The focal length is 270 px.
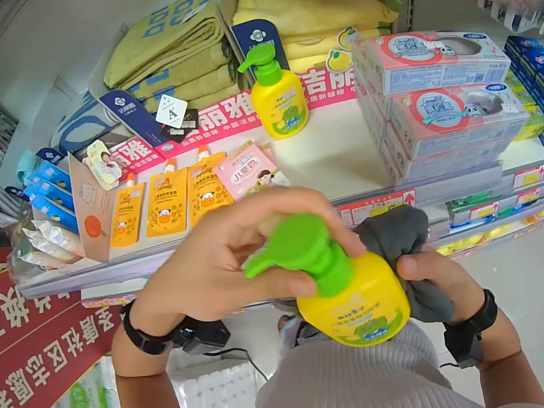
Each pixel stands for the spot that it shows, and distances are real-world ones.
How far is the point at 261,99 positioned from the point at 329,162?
0.12 m

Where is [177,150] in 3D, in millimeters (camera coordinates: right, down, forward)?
(-160, -91, 435)

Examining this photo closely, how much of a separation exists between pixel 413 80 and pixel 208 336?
310 millimetres

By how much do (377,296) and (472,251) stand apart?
1256 millimetres

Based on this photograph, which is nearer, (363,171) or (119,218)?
(363,171)

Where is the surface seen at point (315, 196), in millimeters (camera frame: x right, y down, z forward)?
(21, -4, 133)

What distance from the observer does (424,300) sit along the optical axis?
17.7cm

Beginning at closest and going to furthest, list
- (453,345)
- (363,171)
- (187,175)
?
(453,345) → (363,171) → (187,175)

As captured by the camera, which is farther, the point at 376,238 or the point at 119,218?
the point at 119,218

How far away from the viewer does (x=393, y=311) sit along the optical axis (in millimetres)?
171

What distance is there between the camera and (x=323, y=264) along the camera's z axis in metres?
0.14

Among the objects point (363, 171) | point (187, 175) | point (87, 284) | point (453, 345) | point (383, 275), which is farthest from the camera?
point (87, 284)

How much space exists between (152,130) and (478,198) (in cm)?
65.9

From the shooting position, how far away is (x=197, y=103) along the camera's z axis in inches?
13.89

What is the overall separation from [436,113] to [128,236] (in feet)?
1.53

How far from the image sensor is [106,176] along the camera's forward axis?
0.42 meters

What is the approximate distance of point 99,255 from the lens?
1.328 ft

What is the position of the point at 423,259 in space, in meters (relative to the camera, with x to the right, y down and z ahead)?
(0.098, 0.036, 0.155)

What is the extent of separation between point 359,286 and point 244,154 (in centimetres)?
25.8

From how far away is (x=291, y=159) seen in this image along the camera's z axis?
14.90 inches

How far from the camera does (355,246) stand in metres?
0.14

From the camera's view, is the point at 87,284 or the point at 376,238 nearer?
the point at 376,238

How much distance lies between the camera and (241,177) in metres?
0.35
